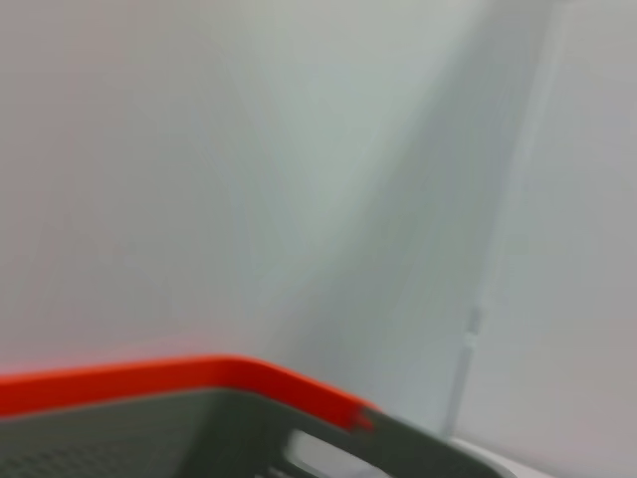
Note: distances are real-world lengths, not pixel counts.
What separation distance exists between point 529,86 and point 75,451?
2.435 feet

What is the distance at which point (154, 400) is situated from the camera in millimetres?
433

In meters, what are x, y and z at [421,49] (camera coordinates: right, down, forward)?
(0.110, -0.195, 0.611)

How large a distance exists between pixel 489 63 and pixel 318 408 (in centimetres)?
49.9

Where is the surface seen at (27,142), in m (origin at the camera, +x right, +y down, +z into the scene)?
(-0.152, -0.054, 0.327)

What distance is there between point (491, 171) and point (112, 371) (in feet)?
1.976

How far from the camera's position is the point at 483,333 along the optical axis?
91.7cm

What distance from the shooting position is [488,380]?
3.000 ft

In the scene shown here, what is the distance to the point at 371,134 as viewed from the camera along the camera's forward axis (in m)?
0.585

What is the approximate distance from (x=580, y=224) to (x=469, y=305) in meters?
0.191

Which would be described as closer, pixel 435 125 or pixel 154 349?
pixel 154 349

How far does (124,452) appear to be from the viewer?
0.423 metres

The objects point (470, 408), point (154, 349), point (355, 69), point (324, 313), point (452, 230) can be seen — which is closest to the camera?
point (154, 349)

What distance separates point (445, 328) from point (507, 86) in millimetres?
338

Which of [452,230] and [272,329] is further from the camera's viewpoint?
[452,230]

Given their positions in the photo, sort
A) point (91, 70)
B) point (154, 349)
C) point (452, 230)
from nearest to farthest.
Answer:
point (91, 70)
point (154, 349)
point (452, 230)

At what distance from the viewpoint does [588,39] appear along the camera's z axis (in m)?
0.841

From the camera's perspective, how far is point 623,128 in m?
0.818

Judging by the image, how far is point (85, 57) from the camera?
339 mm

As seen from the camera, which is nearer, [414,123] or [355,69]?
[355,69]

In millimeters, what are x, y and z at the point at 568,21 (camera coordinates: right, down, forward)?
(358, -310, 854)

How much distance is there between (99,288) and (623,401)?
2.378ft

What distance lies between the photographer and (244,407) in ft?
1.539
